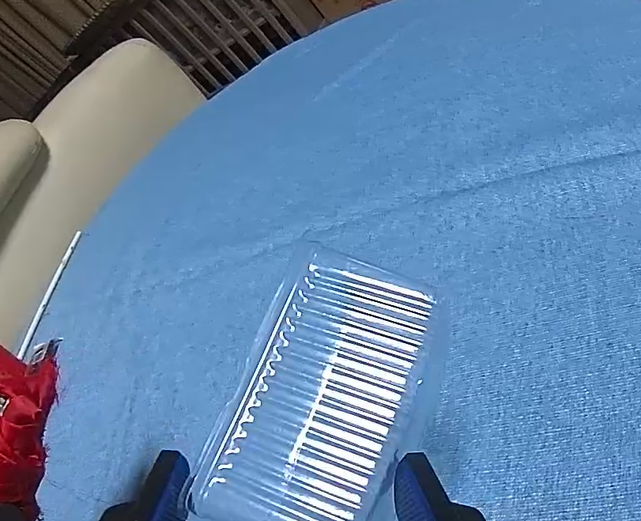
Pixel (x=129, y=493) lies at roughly 11 in from the camera.
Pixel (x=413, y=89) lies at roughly 15 in from the camera.
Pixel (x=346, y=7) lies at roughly 80 in from the camera.
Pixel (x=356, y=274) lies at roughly 6 in from the camera.
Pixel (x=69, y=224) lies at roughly 29 in from the camera.
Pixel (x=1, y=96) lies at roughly 134 in from the camera.
